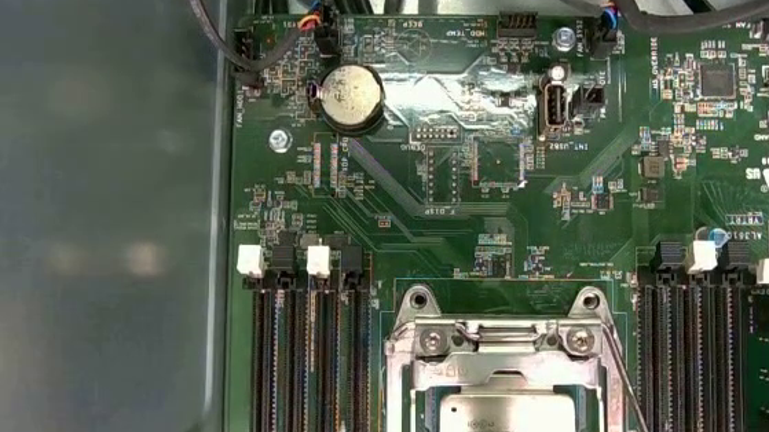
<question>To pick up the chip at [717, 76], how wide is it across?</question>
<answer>12 mm.</answer>
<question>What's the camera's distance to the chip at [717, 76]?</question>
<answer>182 mm.</answer>
